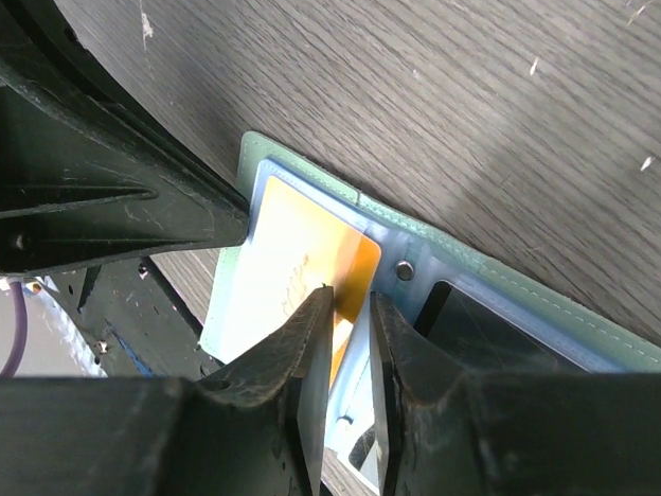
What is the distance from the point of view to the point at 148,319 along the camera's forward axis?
0.841ft

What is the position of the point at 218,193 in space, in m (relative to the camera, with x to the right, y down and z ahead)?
(-0.040, -0.020, 0.166)

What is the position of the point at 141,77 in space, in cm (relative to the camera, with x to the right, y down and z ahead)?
(-8.5, -7.7, 21.1)

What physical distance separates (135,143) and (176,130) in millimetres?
62

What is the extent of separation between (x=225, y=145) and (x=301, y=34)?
0.184 ft

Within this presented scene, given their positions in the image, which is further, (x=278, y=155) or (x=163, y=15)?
(x=163, y=15)

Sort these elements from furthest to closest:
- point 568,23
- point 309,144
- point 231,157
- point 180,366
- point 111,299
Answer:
point 111,299 → point 180,366 → point 231,157 → point 309,144 → point 568,23

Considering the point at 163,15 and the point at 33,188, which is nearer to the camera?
the point at 33,188

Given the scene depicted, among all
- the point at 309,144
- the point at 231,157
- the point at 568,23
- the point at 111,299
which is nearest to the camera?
the point at 568,23

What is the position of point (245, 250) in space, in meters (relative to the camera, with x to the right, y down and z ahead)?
(-0.033, 0.001, 0.184)

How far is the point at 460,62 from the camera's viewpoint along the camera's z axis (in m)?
0.12

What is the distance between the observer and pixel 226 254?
0.19 metres

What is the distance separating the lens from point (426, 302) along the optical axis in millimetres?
137

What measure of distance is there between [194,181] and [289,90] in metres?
0.04

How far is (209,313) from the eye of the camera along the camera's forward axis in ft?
0.70

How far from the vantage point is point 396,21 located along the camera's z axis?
12.9cm

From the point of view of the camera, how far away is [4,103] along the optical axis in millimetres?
132

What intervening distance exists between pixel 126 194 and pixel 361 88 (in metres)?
0.08

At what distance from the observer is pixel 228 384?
0.247 ft

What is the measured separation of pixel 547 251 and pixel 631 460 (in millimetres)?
95

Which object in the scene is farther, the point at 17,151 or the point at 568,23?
the point at 17,151

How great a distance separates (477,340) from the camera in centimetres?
12.9
